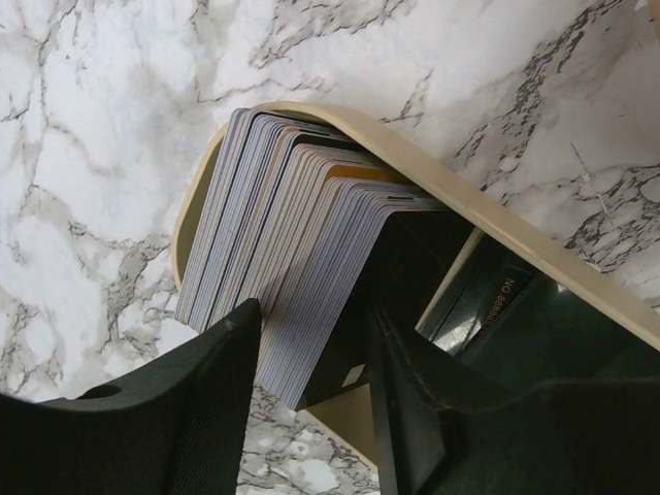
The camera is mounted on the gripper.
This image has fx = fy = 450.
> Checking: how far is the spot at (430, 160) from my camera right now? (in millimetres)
around 154 millimetres
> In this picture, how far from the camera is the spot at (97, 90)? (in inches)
around 8.7 inches
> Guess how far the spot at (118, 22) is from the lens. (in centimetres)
around 20.5 centimetres
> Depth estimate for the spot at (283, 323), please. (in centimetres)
around 14.7 centimetres
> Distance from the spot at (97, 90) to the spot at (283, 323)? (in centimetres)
around 16.0 centimetres
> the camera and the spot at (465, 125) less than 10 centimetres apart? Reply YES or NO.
NO
